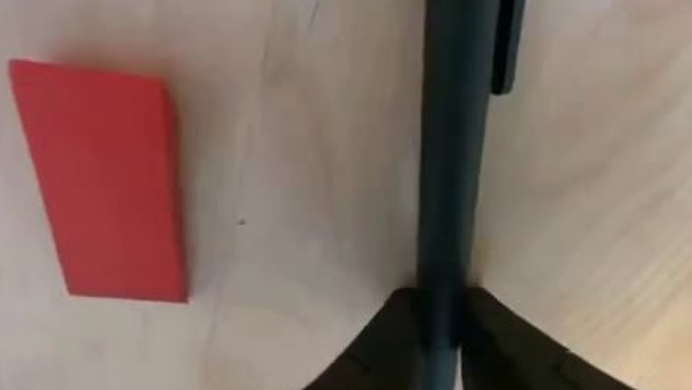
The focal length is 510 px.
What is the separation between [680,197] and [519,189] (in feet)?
0.098

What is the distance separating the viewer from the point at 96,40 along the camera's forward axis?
0.074 m

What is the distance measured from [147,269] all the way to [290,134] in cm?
3.7

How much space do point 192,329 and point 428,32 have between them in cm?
7.5

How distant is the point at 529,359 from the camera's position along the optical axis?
69mm

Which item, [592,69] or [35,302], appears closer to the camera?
[592,69]

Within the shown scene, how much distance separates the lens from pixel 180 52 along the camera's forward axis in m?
0.075

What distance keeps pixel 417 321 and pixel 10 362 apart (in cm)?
8.7

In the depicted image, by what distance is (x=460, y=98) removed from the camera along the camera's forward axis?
0.072m

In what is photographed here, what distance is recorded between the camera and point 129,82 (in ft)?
0.245

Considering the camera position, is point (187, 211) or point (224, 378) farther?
point (224, 378)

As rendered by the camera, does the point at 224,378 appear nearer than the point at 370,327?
No

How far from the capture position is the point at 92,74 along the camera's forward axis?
74 mm

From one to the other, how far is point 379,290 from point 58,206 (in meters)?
0.057

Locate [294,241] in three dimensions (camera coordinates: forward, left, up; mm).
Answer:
(93, 9, -8)

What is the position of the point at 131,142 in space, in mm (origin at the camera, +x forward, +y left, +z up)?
(80, 32, 8)

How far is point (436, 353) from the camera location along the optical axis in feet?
0.328

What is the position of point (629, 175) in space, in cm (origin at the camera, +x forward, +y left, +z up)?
(8.5, -4.9, 0.3)

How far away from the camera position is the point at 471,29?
0.067 meters

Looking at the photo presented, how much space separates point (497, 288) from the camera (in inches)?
3.91
